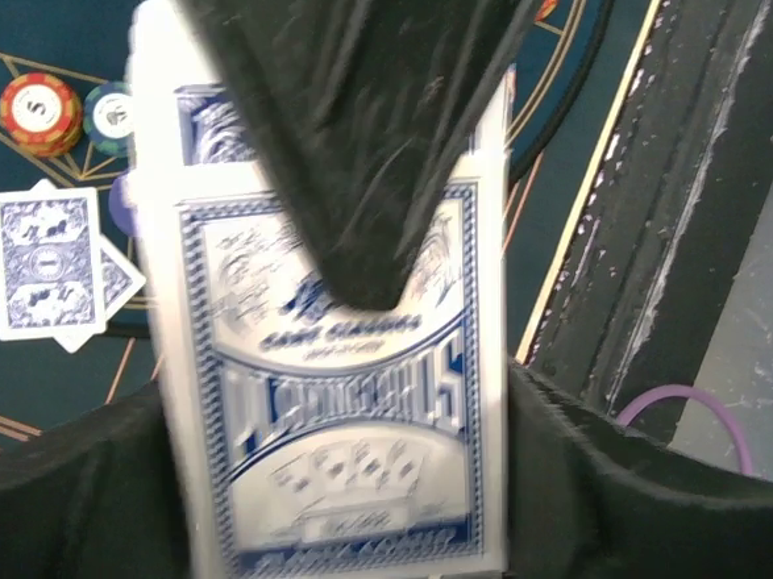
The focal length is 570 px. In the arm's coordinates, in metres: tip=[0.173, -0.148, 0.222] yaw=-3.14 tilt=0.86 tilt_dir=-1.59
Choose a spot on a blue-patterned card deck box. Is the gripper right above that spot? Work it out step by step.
Blue-patterned card deck box: pixel (331, 408)
Where the gripper would land: (353, 360)
Offset right in the image ~ -0.003 m
Offset up in the image ~ 0.000 m
Image right, in the arm's axes = (cos(yaw), sin(yaw)) = (cos(-3.14), sin(-3.14)) = (-1.000, -0.002)
Image up, in the arm's axes = (-sin(yaw), cos(yaw)) = (0.002, -1.000)
Move = offset right * image right + offset up * image up = -0.003 * (-1.000, -0.002) + 0.000 * (0.002, -1.000) = (0.003, 0.000) m
Target = tip + move = (0.173, -0.148) + (0.003, 0.000) = (0.176, -0.148) m
Distance to move = sqrt(0.003**2 + 0.000**2) = 0.003 m
Lined up (within 0.02 m)? 0.003 < 0.02, so yes
